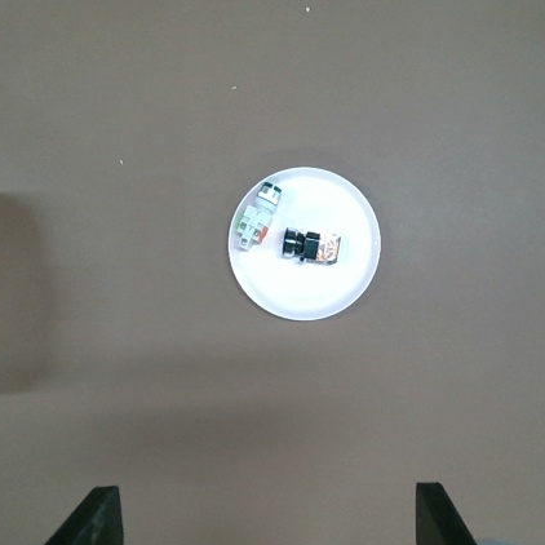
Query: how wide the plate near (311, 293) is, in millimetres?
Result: 186 millimetres
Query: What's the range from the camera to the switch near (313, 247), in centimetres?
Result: 59.6 centimetres
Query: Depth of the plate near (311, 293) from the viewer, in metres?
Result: 0.625 metres
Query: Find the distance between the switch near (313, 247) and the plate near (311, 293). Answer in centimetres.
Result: 6.2 centimetres
